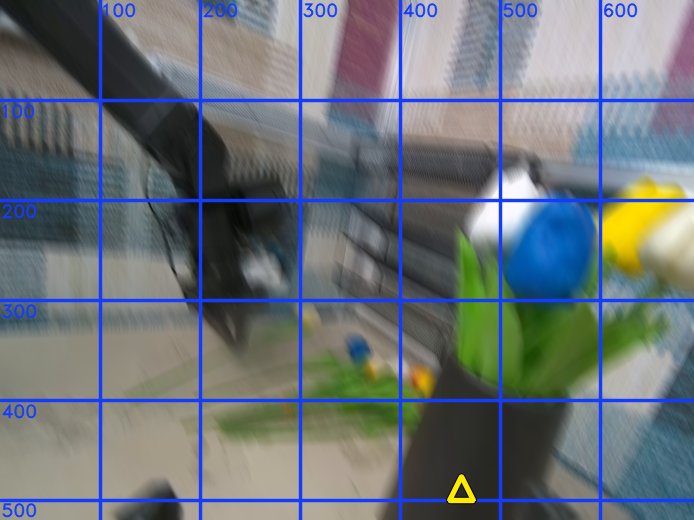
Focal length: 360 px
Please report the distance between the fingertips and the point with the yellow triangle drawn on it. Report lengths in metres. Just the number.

0.126

